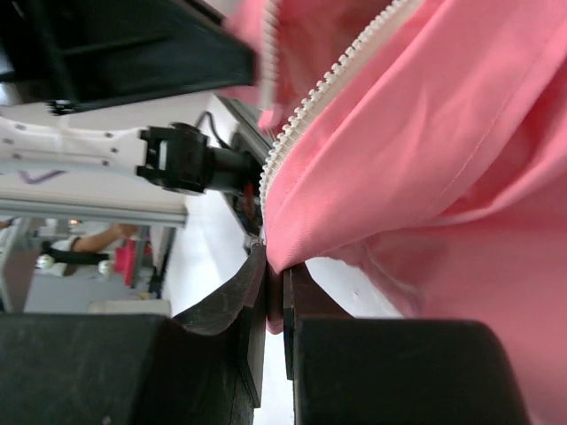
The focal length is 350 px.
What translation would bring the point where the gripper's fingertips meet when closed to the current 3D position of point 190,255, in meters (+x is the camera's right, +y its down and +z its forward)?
(-0.222, 0.083, 0.632)

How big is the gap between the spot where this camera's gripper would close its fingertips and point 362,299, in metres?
0.173

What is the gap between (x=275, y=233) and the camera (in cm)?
12.3

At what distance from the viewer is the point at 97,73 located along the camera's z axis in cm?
15.2

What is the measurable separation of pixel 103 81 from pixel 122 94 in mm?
11

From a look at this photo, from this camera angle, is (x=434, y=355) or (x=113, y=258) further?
(x=113, y=258)

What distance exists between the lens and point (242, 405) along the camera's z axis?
72 millimetres

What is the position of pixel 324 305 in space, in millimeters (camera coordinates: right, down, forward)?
(8, 23, 84)

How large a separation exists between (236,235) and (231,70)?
1.437ft

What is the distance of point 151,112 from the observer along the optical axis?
27.97 inches

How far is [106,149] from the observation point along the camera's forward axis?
426 millimetres

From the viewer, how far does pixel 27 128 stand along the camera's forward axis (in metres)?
0.413

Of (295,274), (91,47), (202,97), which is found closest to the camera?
(295,274)

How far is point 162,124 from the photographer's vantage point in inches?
28.66

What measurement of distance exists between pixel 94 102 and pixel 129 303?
31.32 inches

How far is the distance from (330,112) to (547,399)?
16.7 centimetres

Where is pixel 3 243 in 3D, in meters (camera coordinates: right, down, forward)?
(-0.613, 0.071, 0.733)

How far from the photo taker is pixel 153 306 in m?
0.851

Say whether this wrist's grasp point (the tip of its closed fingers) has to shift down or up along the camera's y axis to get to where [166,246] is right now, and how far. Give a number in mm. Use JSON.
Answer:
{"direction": "down", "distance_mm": 88}

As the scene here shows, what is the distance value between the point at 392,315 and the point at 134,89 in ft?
0.754

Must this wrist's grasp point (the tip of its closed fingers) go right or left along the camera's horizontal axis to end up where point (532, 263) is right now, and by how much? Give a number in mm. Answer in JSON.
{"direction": "right", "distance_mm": 127}

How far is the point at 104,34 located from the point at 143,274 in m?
1.425

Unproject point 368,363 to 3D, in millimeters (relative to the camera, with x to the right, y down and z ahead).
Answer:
(7, 14, 31)

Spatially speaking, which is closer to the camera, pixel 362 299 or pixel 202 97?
pixel 362 299

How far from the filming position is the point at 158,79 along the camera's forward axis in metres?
0.148

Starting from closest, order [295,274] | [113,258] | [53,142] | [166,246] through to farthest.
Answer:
[295,274] < [53,142] < [166,246] < [113,258]
